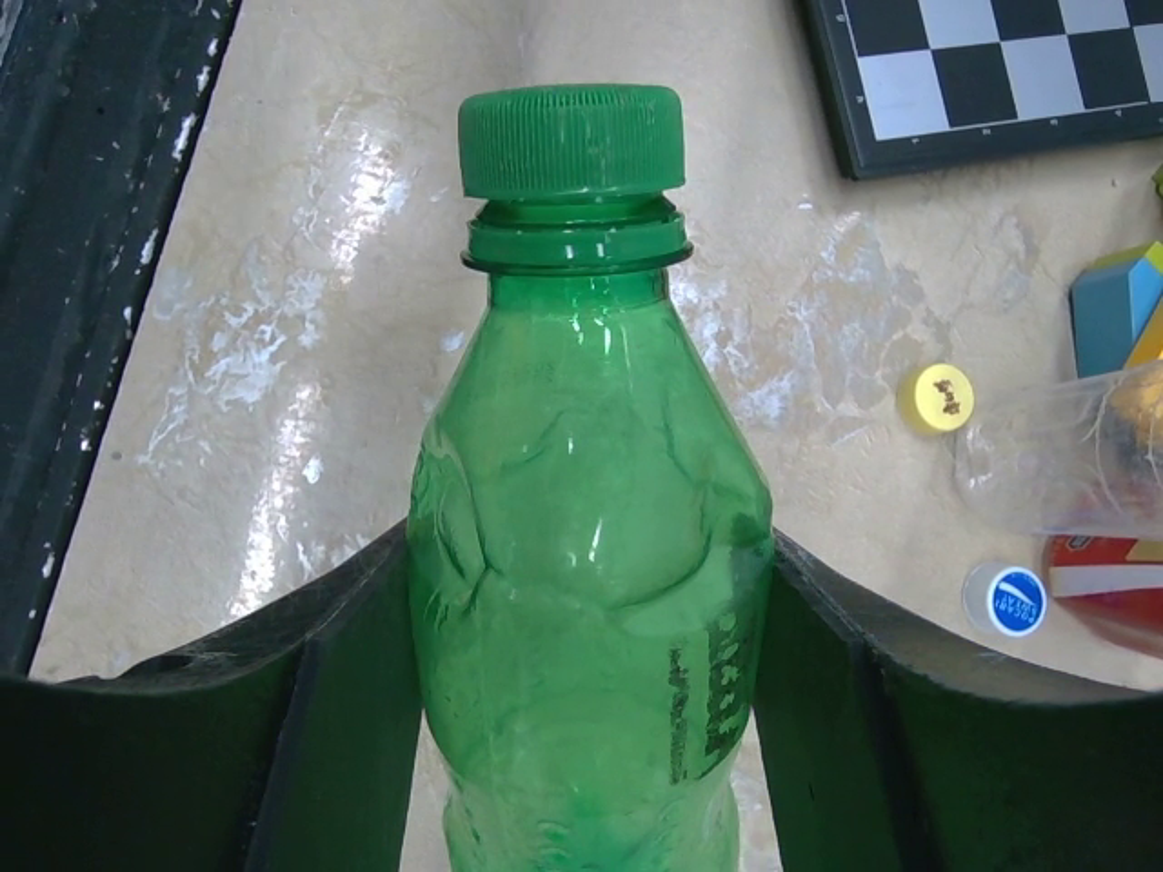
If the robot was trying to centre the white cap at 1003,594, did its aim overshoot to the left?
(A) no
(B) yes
(B)

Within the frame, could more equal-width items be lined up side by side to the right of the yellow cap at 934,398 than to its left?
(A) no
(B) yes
(A)

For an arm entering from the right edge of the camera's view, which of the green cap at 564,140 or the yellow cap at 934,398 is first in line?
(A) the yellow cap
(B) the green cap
(A)

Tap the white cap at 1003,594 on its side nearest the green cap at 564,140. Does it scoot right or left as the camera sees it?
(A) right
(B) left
(A)

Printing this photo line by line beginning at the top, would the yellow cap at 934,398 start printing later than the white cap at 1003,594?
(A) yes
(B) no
(B)

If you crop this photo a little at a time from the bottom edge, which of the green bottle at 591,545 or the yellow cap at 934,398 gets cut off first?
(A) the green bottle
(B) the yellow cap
(A)

